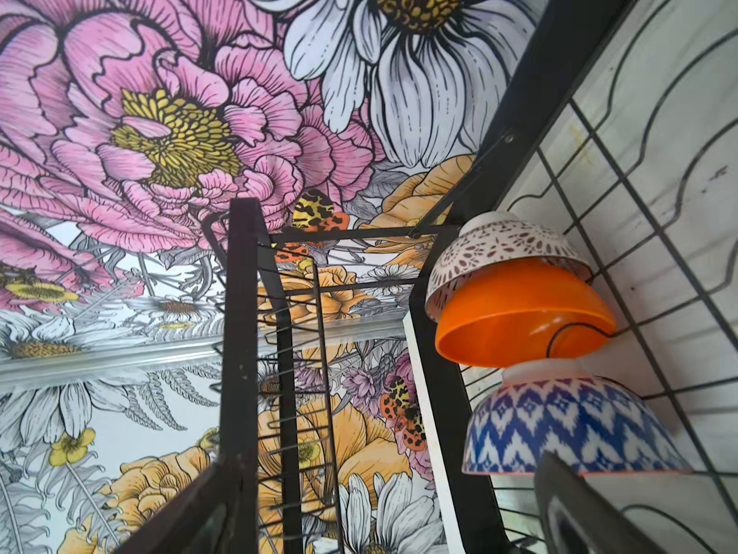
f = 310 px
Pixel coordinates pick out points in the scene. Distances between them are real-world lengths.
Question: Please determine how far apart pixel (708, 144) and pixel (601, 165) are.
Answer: 2.1 inches

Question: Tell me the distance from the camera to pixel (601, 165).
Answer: 7.3 inches

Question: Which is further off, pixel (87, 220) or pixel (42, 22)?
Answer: pixel (87, 220)

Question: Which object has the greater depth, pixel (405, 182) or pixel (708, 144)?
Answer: pixel (405, 182)

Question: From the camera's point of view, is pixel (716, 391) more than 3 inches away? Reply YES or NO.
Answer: YES

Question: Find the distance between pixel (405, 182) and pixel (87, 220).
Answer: 12.9 inches

